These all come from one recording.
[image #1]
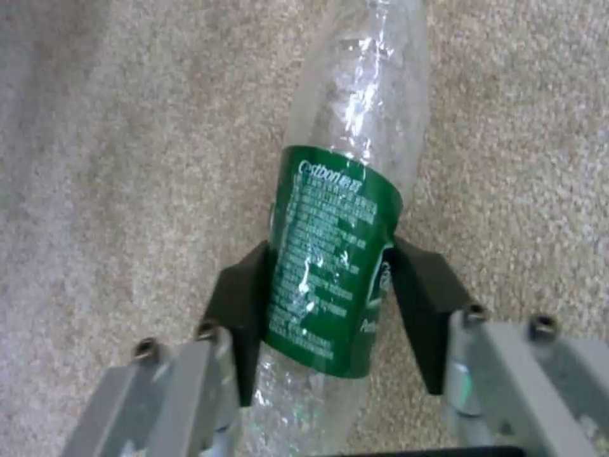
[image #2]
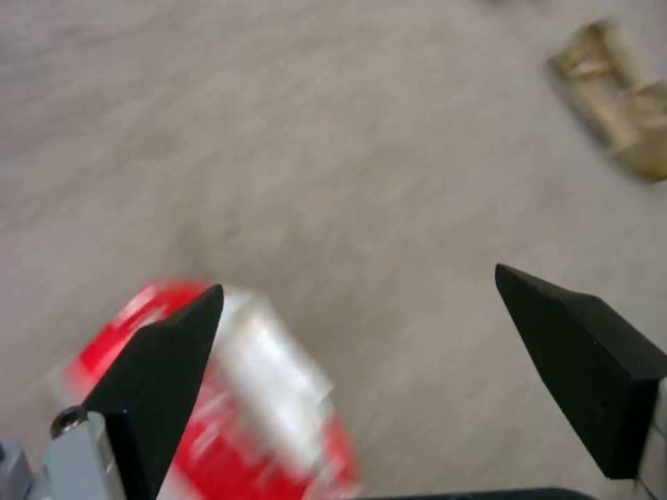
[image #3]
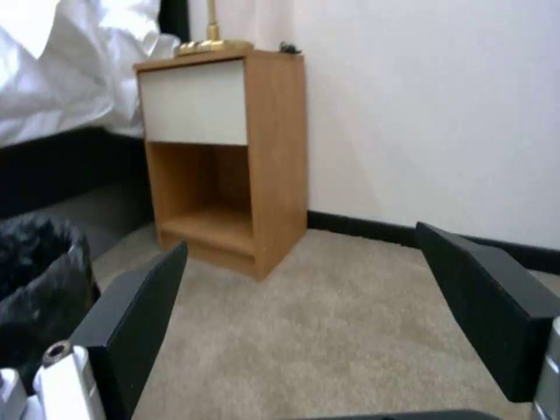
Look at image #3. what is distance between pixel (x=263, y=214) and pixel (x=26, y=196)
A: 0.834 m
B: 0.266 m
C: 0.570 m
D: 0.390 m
C
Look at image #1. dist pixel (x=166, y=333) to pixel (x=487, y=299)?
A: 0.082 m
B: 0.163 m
B
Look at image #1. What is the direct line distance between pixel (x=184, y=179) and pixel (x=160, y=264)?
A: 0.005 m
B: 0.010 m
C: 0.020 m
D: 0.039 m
D
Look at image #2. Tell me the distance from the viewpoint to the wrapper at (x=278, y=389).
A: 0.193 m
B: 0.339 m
A
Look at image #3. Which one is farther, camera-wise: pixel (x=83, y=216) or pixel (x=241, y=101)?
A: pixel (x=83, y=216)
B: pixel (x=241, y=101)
A
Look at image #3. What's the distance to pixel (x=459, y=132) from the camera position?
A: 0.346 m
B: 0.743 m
B
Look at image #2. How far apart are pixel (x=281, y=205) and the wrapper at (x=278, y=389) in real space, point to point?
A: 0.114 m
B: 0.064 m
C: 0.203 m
A
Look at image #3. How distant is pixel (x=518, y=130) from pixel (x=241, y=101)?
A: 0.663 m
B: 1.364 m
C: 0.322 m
A
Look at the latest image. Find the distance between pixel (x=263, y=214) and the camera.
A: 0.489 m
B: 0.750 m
B
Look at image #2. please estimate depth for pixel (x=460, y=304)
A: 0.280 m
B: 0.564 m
A
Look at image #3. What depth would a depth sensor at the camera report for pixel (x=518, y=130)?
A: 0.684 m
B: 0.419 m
A
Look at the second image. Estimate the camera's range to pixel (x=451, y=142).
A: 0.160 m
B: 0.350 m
B
